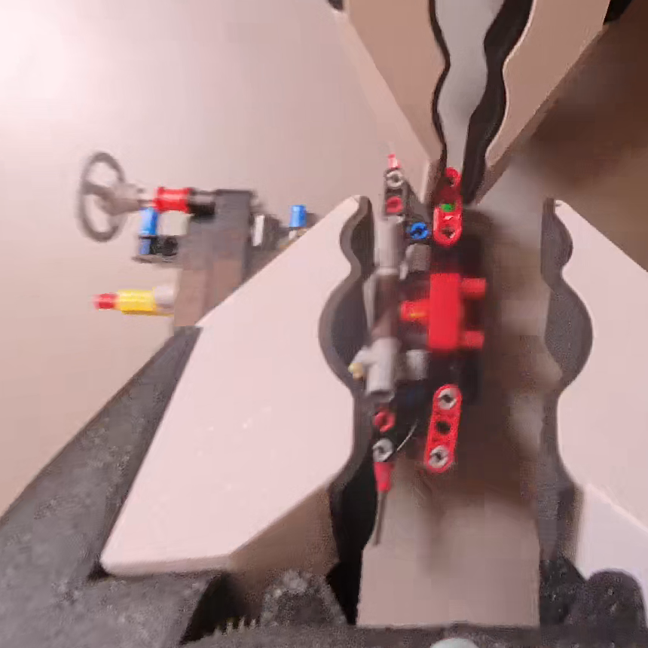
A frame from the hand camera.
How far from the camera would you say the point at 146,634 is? ~65 mm
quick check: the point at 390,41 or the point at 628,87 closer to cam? the point at 390,41
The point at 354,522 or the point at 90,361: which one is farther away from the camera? the point at 90,361
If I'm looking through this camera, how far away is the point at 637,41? ~192 mm
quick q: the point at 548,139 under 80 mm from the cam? no
